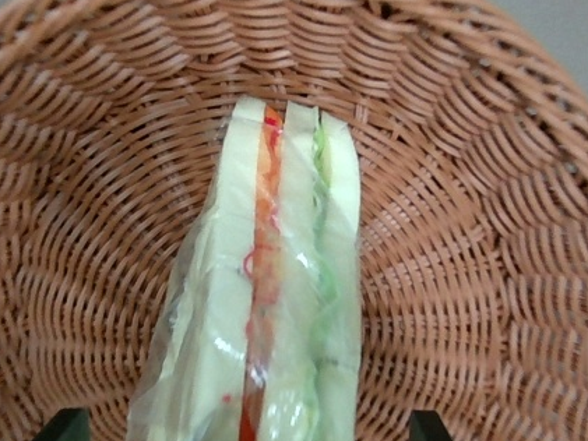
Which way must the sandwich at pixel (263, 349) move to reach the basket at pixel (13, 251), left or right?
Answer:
left
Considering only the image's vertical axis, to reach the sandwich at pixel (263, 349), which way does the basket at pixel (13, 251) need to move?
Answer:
down
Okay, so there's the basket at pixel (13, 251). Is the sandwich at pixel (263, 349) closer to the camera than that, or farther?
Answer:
closer
